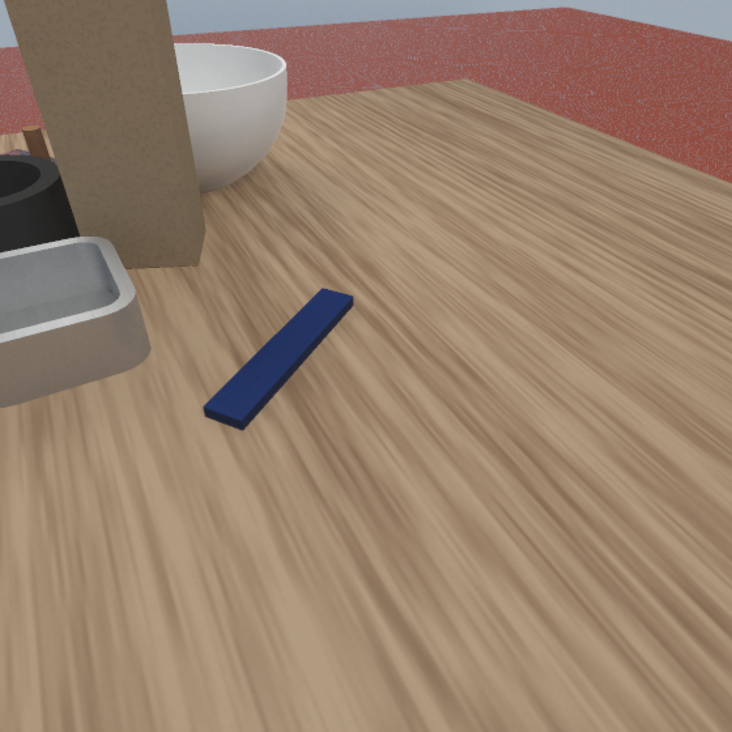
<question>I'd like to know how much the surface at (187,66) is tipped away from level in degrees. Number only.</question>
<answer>86</answer>
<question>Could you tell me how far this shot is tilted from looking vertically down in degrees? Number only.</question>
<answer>51</answer>
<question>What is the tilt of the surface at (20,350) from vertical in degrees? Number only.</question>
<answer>0</answer>
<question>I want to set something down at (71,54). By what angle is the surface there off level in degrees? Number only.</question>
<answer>90</answer>
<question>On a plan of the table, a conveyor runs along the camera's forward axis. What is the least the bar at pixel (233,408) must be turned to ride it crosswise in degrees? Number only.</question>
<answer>65</answer>
